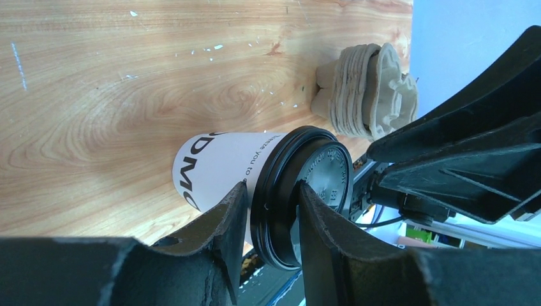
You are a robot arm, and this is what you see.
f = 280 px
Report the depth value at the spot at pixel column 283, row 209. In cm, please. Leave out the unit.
13.9
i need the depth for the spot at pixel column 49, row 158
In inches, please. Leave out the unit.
6.1
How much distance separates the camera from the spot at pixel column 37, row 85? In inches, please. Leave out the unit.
5.8
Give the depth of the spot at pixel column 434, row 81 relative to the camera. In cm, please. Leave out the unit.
69.2
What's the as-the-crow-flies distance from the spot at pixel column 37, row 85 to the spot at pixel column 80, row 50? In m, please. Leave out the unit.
0.030
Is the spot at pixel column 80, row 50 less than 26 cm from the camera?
Yep
